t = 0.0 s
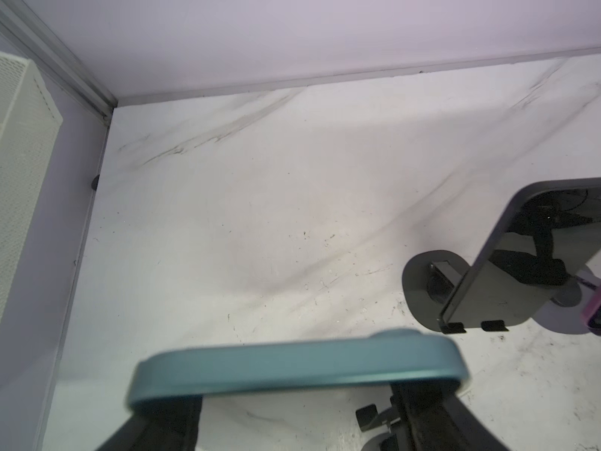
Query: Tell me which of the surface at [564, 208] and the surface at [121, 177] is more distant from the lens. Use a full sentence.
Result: Ranking the surface at [564, 208] and the surface at [121, 177] by depth, the farther comes out as the surface at [121, 177].
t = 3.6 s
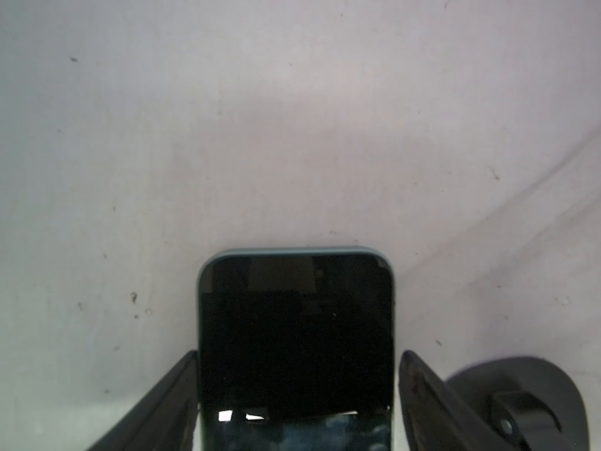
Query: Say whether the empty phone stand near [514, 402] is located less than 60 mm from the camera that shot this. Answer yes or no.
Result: no
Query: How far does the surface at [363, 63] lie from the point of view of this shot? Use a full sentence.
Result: The camera sees the surface at [363, 63] at a depth of 98 mm.
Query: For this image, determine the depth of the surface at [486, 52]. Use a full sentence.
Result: The surface at [486, 52] has a depth from the camera of 102 mm.
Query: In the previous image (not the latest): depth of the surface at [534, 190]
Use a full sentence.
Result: Relative to the camera, the surface at [534, 190] sits at a depth of 134 mm.
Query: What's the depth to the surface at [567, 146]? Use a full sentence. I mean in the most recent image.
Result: The surface at [567, 146] appears at a camera distance of 107 mm.
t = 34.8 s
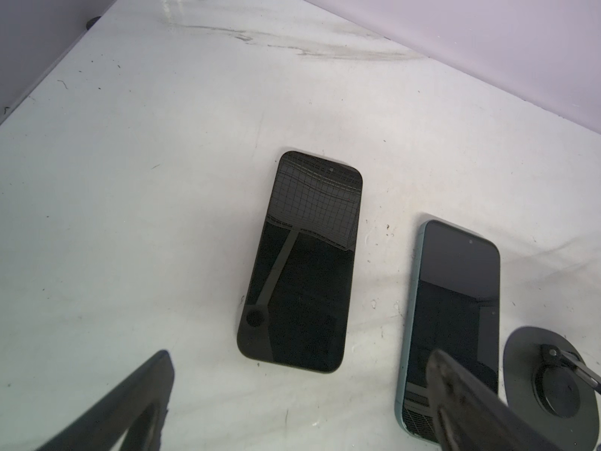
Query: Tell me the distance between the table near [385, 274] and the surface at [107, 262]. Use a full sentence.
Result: The vector from the table near [385, 274] to the surface at [107, 262] has a length of 199 mm.
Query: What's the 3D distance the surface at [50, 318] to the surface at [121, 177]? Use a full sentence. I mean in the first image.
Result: The Euclidean distance from the surface at [50, 318] to the surface at [121, 177] measures 202 mm.
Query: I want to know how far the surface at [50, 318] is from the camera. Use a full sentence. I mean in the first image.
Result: Measured from the camera, the surface at [50, 318] is 348 mm away.
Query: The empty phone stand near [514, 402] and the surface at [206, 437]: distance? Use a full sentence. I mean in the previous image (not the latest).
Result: The distance from the empty phone stand near [514, 402] to the surface at [206, 437] is 122 mm.
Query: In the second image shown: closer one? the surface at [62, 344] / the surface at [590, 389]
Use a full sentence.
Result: Between the surface at [62, 344] and the surface at [590, 389], the one closer to the camera is the surface at [62, 344].
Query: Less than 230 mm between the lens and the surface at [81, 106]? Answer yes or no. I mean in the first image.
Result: no
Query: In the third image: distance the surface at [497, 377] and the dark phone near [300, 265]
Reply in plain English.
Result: Straight-line distance, the surface at [497, 377] to the dark phone near [300, 265]: 165 mm.
